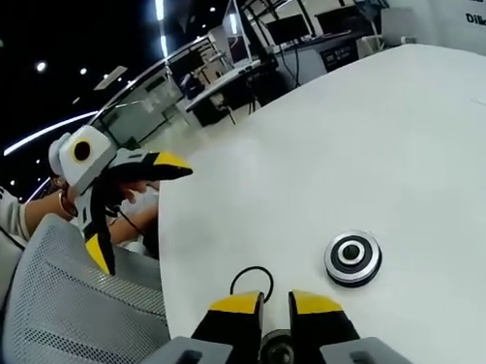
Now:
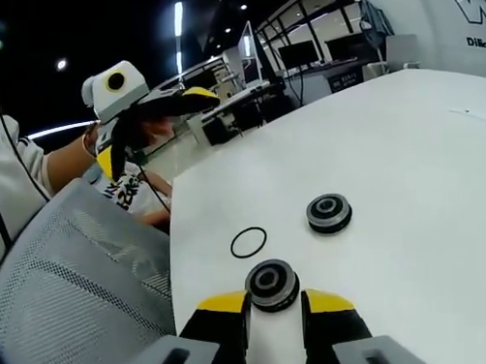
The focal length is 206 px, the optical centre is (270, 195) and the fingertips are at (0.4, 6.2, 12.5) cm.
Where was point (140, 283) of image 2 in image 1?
[133, 309]
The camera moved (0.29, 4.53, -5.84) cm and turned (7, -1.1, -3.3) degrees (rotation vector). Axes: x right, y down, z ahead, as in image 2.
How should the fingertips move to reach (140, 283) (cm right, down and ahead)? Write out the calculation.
In image 1: (133, 309)
Lens distortion: too large to triangulate
Depth ≈ 20.3 cm
Right of the camera ≈ -16.2 cm
Down from the camera ≈ 11.0 cm
Offset = (right, down, depth) - fingertips = (-16.2, 11.0, 20.3) - (0.4, 6.2, 12.5) = (-16.6, 4.8, 7.8) cm
Between the fingers? no
